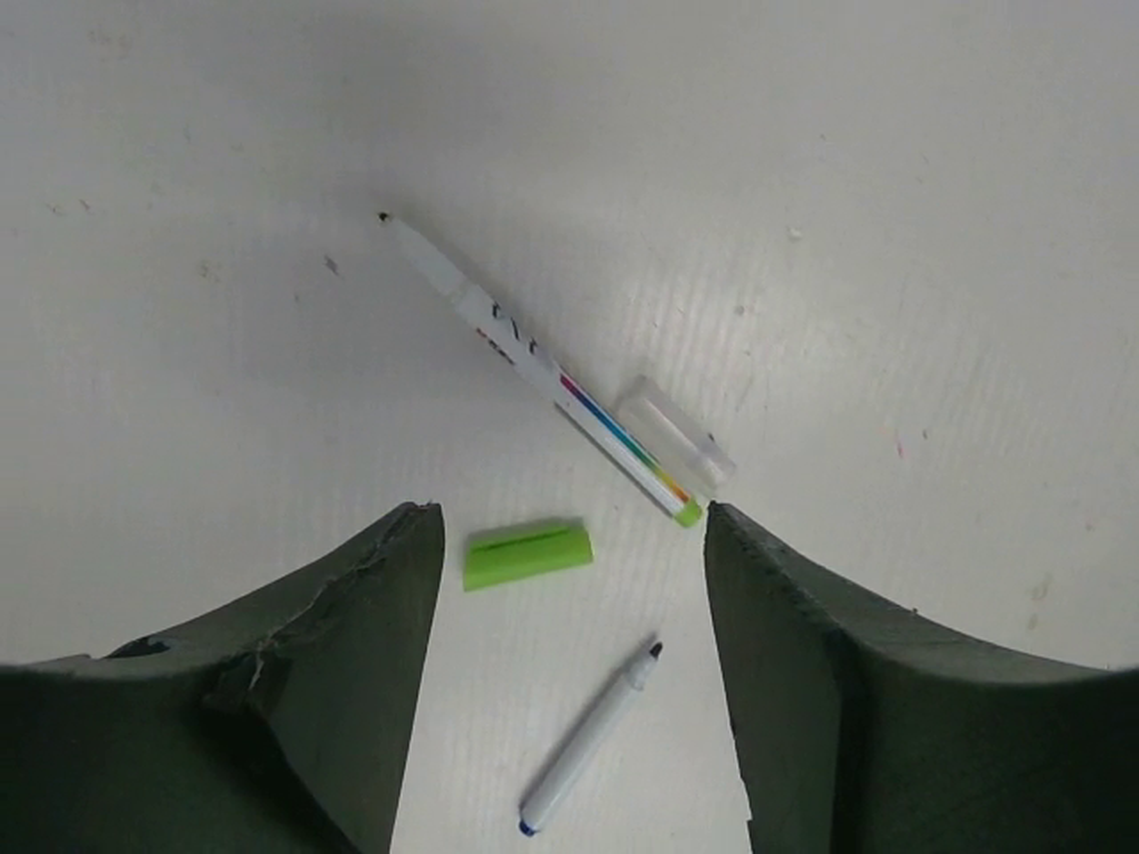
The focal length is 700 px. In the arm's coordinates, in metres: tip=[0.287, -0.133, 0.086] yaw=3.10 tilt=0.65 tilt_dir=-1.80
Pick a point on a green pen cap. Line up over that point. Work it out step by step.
Green pen cap: pixel (527, 554)
Spot straight below the gripper: (541, 438)
Gap right in the picture: about -0.006 m
Gap up in the picture: about -0.035 m
Picture right, in the arm's axes = (cos(yaw), sin(yaw)) = (cos(3.10), sin(3.10)) = (-0.999, 0.042)
Picture up, in the arm's axes = (-sin(yaw), cos(yaw)) = (-0.042, -0.999)
Move = gap right * picture right + gap up * picture up = -0.006 * (-0.999, 0.042) + (-0.035) * (-0.042, -0.999) = (0.007, 0.035) m
Goal = tip + move = (0.287, -0.133) + (0.007, 0.035) = (0.294, -0.098) m
Distance to move = sqrt(0.007^2 + 0.035^2) = 0.036 m
Lined up already (within 0.02 m)? 0.036 >= 0.02, so no
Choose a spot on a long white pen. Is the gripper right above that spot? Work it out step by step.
Long white pen: pixel (534, 365)
Spot straight below the gripper: (541, 438)
Gap right in the picture: about -0.003 m
Gap up in the picture: about 0.024 m
Picture right, in the arm's axes = (cos(yaw), sin(yaw)) = (cos(3.10), sin(3.10)) = (-0.999, 0.042)
Picture up, in the arm's axes = (-sin(yaw), cos(yaw)) = (-0.042, -0.999)
Move = gap right * picture right + gap up * picture up = -0.003 * (-0.999, 0.042) + 0.024 * (-0.042, -0.999) = (0.002, -0.024) m
Goal = tip + move = (0.287, -0.133) + (0.002, -0.024) = (0.289, -0.157) m
Distance to move = sqrt(0.002^2 + (-0.024)^2) = 0.024 m
Lined up (within 0.02 m)? 0.024 >= 0.02, so no
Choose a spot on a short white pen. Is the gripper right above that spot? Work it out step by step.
Short white pen: pixel (588, 739)
Spot straight below the gripper: (541, 438)
Gap right in the picture: about 0.016 m
Gap up in the picture: about -0.108 m
Picture right, in the arm's axes = (cos(yaw), sin(yaw)) = (cos(3.10), sin(3.10)) = (-0.999, 0.042)
Picture up, in the arm's axes = (-sin(yaw), cos(yaw)) = (-0.042, -0.999)
Move = gap right * picture right + gap up * picture up = 0.016 * (-0.999, 0.042) + (-0.108) * (-0.042, -0.999) = (-0.011, 0.109) m
Goal = tip + move = (0.287, -0.133) + (-0.011, 0.109) = (0.276, -0.024) m
Distance to move = sqrt((-0.011)^2 + 0.109^2) = 0.110 m
Lined up (within 0.02 m)? 0.110 >= 0.02, so no
